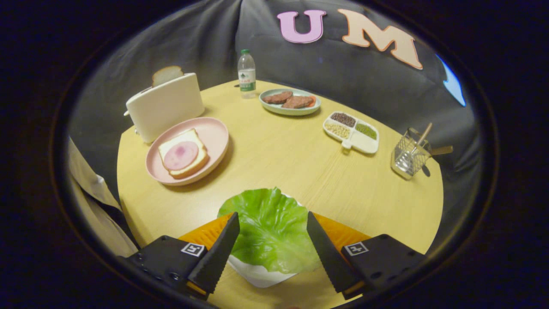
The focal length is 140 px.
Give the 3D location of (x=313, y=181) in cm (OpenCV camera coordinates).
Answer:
(6.7, 4.7, 25.8)

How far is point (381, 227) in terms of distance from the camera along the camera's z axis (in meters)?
0.184

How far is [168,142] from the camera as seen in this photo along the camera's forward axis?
25.9 centimetres

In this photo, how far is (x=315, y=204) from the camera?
0.225 metres

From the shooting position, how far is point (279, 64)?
0.616 m

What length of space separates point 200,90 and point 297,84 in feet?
2.050

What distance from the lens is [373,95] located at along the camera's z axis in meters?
0.438

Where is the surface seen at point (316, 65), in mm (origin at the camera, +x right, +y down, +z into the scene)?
(184, -521, 505)

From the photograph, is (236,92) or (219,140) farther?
(236,92)

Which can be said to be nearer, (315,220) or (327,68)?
(315,220)

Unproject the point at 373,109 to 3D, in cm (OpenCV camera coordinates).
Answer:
(42.4, -25.7, 48.3)

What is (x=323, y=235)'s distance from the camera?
0.093 metres

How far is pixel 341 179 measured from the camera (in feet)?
0.859

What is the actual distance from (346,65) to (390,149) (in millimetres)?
445

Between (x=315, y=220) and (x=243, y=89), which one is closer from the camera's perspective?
(x=315, y=220)

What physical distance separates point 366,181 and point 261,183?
21.7cm

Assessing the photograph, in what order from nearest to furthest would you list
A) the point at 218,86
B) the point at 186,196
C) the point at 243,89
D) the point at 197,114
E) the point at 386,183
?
1. the point at 186,196
2. the point at 386,183
3. the point at 197,114
4. the point at 243,89
5. the point at 218,86

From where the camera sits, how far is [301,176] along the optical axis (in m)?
0.265

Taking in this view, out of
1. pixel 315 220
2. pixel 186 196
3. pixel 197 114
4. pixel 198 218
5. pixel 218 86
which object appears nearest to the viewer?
pixel 315 220

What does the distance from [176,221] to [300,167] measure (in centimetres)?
27.1

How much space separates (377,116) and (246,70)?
0.582 metres

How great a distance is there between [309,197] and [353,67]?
2.003ft

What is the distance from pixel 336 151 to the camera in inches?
12.24
